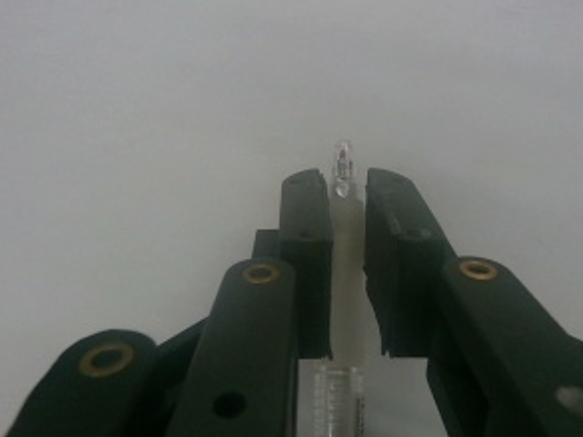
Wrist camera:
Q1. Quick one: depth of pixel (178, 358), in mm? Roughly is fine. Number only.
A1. 69

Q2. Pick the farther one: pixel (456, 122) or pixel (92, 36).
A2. pixel (92, 36)

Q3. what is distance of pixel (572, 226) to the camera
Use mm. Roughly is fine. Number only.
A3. 131

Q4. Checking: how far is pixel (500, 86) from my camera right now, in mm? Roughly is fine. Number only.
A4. 150

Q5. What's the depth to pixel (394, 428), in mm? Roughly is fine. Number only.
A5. 105

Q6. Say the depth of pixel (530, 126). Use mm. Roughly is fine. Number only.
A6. 144

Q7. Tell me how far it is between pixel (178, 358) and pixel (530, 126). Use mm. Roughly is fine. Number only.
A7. 136

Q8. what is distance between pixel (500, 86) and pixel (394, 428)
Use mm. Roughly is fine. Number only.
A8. 119

